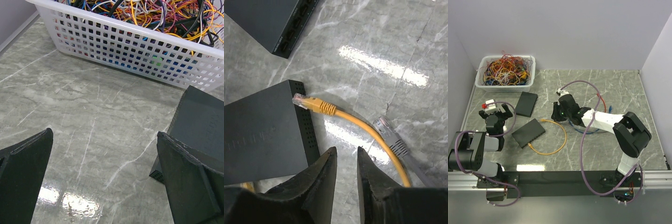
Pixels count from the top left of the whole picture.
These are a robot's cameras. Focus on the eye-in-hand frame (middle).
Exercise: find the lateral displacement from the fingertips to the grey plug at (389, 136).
Estimate: 40mm right.

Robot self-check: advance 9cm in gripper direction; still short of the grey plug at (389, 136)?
no

